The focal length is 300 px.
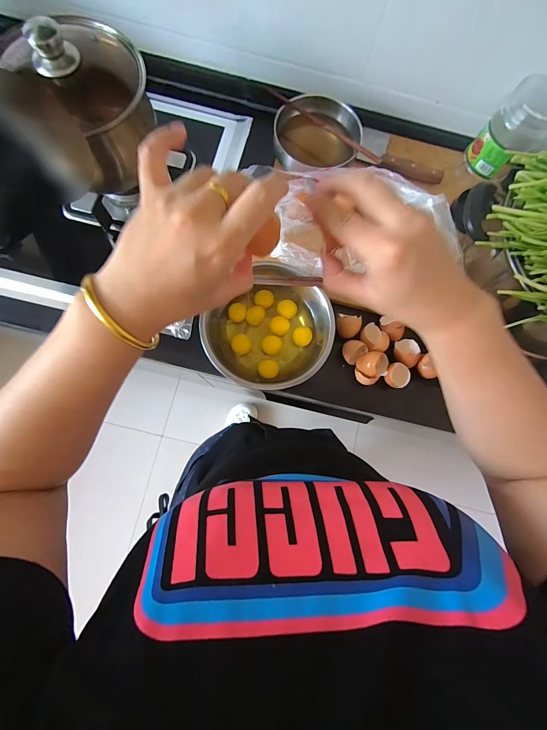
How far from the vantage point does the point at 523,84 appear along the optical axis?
18.11 inches

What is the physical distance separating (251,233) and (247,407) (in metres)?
1.04

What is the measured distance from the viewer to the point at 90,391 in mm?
215

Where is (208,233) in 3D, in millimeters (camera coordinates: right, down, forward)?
(-37, -74, 168)

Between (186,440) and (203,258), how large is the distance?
1.17 meters

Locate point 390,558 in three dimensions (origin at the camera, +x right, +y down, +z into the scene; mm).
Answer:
(72, 118, 182)

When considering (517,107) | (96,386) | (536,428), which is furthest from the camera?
(517,107)

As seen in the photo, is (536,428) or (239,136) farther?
(239,136)

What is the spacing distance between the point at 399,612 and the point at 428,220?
0.22 meters

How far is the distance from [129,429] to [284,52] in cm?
118.7

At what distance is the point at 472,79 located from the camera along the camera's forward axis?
53.8 centimetres

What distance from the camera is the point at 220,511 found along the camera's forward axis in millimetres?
205

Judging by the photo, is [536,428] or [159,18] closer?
[536,428]

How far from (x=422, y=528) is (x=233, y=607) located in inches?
5.01

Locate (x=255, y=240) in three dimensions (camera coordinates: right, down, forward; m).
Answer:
(-0.014, -0.098, 0.234)

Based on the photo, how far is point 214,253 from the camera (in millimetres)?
173

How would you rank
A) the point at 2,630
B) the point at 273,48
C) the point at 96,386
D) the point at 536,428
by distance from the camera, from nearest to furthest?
1. the point at 2,630
2. the point at 96,386
3. the point at 536,428
4. the point at 273,48

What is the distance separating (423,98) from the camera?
0.56 m

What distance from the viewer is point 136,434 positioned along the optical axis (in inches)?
46.09

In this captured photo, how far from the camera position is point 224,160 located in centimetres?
60.1

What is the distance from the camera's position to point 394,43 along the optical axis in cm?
51.0

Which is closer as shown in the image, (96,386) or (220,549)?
(220,549)

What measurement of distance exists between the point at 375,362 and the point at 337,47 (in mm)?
571
